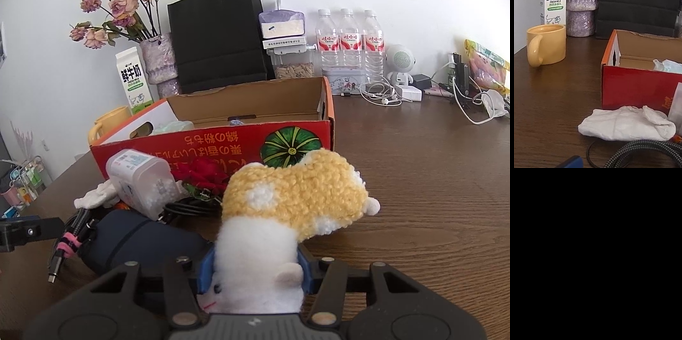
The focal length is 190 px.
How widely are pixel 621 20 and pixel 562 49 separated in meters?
0.251

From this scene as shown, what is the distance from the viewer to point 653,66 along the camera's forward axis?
1.416 feet

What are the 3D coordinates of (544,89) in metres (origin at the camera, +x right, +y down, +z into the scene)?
(-0.098, 0.008, 0.336)

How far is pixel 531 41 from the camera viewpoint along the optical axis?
37.4 cm

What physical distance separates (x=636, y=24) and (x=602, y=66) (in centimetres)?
40.3

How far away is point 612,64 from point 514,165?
0.211m

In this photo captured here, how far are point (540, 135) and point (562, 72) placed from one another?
18.3 cm

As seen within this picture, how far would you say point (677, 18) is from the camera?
0.589 metres

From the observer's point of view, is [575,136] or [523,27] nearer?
[575,136]

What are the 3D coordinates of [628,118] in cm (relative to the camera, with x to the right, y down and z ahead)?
(3.6, 4.1, 22.6)

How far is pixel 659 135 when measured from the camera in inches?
7.48

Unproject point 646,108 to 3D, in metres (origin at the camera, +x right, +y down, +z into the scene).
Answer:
(0.059, 0.030, 0.228)

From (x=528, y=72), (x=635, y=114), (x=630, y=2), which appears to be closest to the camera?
(x=635, y=114)

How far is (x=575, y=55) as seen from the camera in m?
0.484

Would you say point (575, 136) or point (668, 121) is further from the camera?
point (575, 136)

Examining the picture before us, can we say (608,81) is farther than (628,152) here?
Yes

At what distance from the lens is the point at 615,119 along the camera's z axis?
229 millimetres

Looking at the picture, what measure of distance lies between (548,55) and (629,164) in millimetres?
310

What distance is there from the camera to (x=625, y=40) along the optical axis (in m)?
0.445

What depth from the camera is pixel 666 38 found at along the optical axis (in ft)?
1.399

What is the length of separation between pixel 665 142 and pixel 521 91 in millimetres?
263

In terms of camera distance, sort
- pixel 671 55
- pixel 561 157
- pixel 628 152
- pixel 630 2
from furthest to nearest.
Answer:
pixel 630 2 > pixel 671 55 > pixel 561 157 > pixel 628 152

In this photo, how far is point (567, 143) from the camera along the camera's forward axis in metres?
0.222
